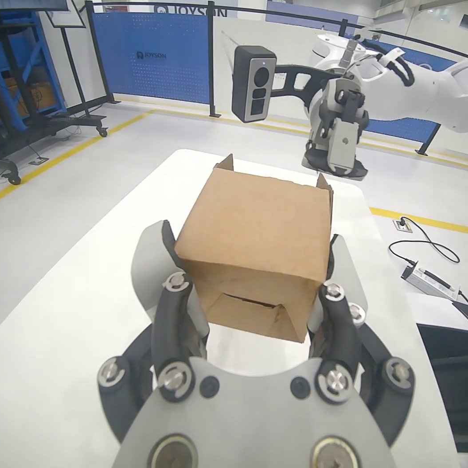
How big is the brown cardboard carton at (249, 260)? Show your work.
Real size ≈ 10.0 cm
Endpoints: (235, 329), (268, 177)
Apparent size = √((268 − 235)² + (329 − 177)²) = 156 px
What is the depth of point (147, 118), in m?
2.584
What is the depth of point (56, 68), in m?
2.059
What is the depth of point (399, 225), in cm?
158.8
